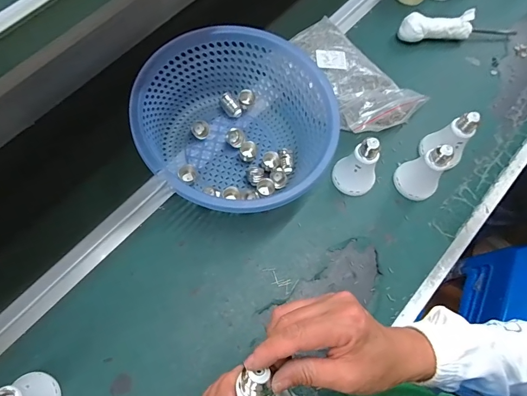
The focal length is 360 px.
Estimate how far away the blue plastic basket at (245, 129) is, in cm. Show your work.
Endpoints: (129, 118), (340, 118)
Actual size ~ 30.7 cm
Size in the image = 340 - 129 = 211 px
Distance from the camera = focal length * actual size / size in the image = 360 * 30.7 / 211 = 52.4 cm
